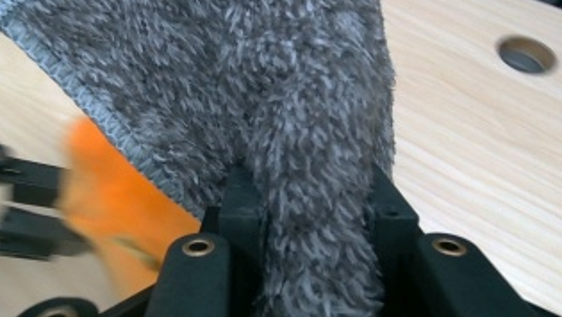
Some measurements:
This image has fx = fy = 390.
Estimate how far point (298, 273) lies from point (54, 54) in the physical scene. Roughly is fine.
Close to 96 millimetres.
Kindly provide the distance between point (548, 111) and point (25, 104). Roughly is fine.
It's about 413 millimetres.
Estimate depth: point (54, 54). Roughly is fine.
I'd say 111 millimetres.
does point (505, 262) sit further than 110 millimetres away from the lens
yes
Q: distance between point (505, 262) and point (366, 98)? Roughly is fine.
About 212 millimetres apart.
